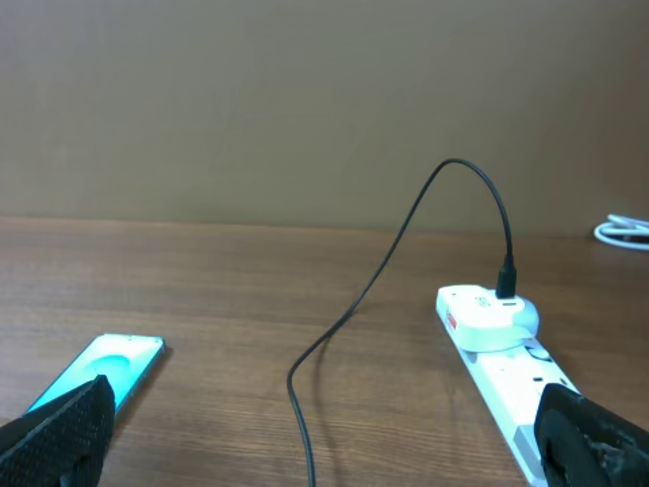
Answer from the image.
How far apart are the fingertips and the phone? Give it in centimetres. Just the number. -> 33.3
